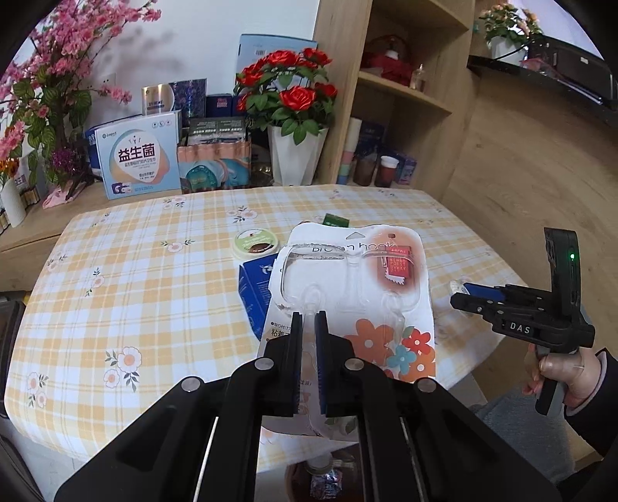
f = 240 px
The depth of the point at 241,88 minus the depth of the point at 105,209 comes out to 4.6 in.
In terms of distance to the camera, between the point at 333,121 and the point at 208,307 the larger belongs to the point at 333,121.
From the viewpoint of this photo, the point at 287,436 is 7.9 in away.
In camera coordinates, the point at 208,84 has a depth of 25.4 in.
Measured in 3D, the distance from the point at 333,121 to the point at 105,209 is 27.1 in.
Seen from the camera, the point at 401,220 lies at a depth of 23.5 in.
